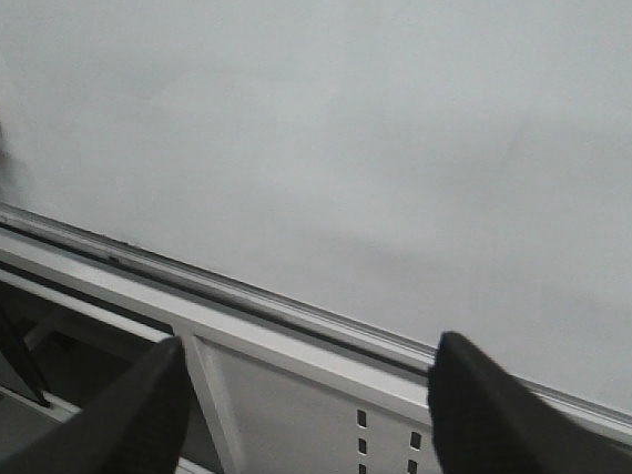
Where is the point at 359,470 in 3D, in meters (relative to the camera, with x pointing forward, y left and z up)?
(0.450, -0.036, -0.190)

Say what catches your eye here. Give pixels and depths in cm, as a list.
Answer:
- whiteboard [345,118]: 21.9 cm

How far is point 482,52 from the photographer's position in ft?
0.591

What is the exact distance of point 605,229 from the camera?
0.662ft

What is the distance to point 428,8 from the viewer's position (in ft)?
0.586

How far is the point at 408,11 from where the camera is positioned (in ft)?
0.597

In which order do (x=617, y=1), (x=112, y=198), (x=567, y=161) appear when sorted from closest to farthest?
(x=617, y=1)
(x=567, y=161)
(x=112, y=198)

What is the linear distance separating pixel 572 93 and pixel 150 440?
0.528 feet

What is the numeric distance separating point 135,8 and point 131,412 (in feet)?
0.651

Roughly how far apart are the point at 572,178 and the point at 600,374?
0.351ft

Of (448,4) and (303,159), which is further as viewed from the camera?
(303,159)

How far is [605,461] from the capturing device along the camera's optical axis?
2.77 inches

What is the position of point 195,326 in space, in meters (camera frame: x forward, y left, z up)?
(0.386, 0.085, -0.063)

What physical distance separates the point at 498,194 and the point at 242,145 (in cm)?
11.7

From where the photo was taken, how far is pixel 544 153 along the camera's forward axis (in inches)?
7.60

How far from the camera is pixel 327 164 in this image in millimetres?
239

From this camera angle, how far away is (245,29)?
213mm

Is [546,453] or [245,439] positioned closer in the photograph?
[546,453]
